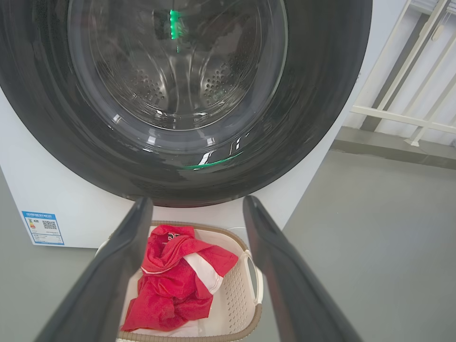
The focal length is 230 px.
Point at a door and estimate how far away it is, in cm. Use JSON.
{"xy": [311, 118], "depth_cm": 34.9}
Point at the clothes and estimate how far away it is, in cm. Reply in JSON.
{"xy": [178, 285], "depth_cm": 42.8}
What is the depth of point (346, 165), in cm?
113.6
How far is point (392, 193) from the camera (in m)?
0.994
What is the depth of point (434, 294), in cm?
60.7
